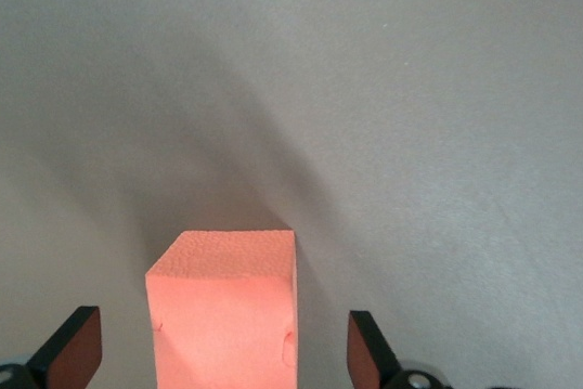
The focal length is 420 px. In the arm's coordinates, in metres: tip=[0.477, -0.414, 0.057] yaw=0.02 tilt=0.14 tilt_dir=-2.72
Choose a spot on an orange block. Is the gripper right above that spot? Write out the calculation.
Orange block: at (224, 328)
Going straight down, the gripper lands at: (225, 334)
Offset right in the picture: about 0.001 m
Offset up in the picture: about 0.005 m
Picture right, in the arm's axes = (cos(yaw), sin(yaw)) = (cos(0.02), sin(0.02)) = (1.000, 0.020)
Picture up, in the arm's axes = (-sin(yaw), cos(yaw)) = (-0.020, 1.000)
Move = offset right * picture right + offset up * picture up = 0.001 * (1.000, 0.020) + 0.005 * (-0.020, 1.000) = (0.001, 0.005) m
New position = tip + move = (0.477, -0.414) + (0.001, 0.005) = (0.478, -0.409) m
Length of the move = sqrt(0.001^2 + 0.005^2) = 0.005 m
Lined up (within 0.02 m)? 0.005 < 0.02, so yes
